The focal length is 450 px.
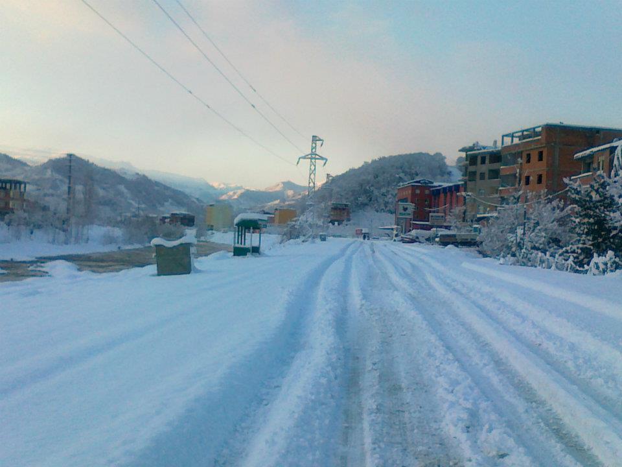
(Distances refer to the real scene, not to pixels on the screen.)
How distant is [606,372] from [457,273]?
37.1 feet

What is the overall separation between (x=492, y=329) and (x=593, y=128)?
178 ft

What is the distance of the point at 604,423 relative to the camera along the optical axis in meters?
3.98

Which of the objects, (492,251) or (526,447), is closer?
(526,447)

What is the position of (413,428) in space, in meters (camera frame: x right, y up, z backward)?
(0.90, -1.72, -3.99)

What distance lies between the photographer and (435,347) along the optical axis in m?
6.50

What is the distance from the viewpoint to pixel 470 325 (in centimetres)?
802

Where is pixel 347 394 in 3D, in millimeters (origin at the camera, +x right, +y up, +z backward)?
(386, -1696, -4766)

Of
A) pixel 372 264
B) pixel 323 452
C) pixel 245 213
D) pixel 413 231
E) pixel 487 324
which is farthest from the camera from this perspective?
pixel 413 231

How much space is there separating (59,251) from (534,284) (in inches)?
1995

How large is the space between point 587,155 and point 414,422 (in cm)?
3931

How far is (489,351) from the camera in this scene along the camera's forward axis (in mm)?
6383

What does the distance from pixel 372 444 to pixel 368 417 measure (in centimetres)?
52

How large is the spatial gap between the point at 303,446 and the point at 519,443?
1.77 meters

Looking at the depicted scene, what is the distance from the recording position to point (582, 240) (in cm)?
2084

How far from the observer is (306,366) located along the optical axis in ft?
18.4

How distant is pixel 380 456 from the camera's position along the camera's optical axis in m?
3.53

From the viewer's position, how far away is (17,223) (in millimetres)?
51625

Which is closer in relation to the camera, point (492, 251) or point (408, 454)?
point (408, 454)

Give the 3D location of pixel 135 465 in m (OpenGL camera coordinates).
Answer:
(-1.19, -1.57, -3.06)

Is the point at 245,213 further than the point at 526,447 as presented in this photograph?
Yes

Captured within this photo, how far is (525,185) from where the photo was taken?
177 feet

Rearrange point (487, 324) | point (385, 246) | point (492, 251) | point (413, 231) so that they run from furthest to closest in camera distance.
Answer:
point (413, 231) > point (385, 246) > point (492, 251) > point (487, 324)
